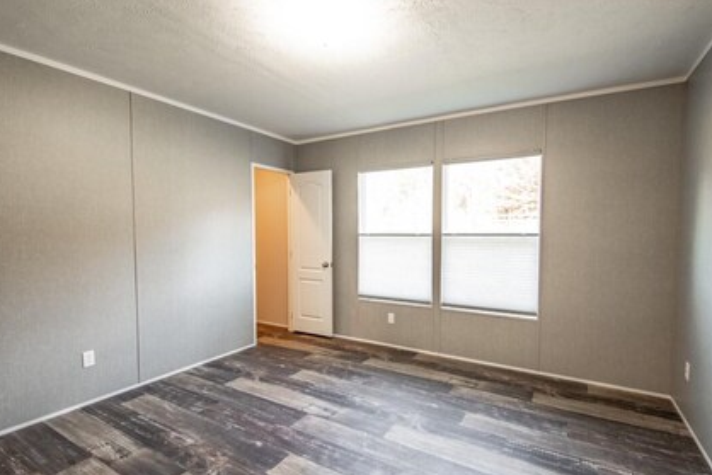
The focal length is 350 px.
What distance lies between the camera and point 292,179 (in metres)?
4.82

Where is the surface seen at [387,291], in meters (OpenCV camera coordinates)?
(0.40, 0.68, 4.21)

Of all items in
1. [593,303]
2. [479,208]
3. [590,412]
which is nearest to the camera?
[590,412]

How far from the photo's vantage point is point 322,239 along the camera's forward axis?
4.61m

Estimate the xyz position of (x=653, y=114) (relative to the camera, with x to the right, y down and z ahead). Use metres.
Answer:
(2.46, -1.00, 2.82)

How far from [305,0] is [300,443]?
2655 mm

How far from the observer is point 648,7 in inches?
76.2

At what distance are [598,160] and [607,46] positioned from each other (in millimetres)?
1012

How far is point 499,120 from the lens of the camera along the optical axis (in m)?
3.49

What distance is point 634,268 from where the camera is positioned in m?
2.87

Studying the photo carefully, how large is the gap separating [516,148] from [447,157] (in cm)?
70

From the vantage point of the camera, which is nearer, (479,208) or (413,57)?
(413,57)

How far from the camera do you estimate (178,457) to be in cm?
215

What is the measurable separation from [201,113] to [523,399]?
13.3 feet

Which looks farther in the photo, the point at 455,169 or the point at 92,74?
the point at 455,169

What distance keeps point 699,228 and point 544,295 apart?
4.16 feet

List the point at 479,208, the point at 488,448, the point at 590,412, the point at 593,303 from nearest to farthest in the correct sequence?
the point at 488,448, the point at 590,412, the point at 593,303, the point at 479,208

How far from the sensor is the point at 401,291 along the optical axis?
411 centimetres

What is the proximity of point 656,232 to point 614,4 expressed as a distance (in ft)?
6.10

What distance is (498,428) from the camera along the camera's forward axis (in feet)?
7.83

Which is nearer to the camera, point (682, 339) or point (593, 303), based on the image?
point (682, 339)

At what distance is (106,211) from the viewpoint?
2987 millimetres

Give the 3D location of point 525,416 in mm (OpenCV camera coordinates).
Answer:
(1281, 1351, 2524)
